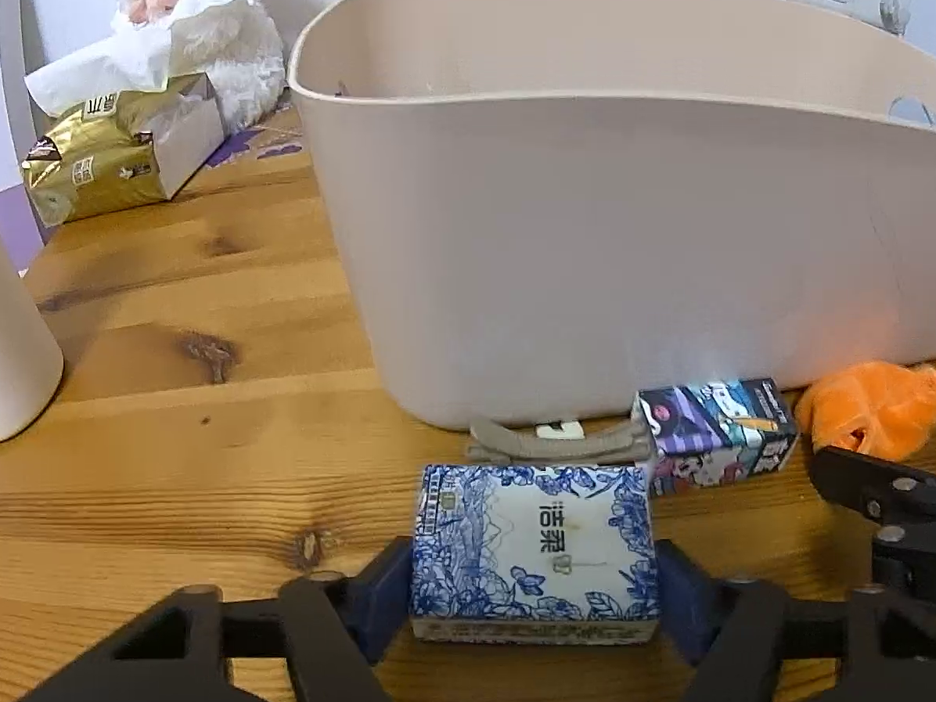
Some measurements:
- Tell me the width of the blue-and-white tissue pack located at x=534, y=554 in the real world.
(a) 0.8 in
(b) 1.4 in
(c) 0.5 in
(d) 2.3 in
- (d)
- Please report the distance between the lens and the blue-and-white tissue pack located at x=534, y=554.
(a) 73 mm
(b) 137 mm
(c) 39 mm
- (b)
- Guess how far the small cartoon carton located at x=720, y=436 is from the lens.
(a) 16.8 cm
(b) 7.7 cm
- (a)
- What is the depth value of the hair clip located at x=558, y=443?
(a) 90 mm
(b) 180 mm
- (b)
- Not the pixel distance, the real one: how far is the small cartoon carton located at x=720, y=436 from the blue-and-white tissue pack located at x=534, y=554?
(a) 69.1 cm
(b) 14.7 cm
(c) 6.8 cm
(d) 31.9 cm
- (c)
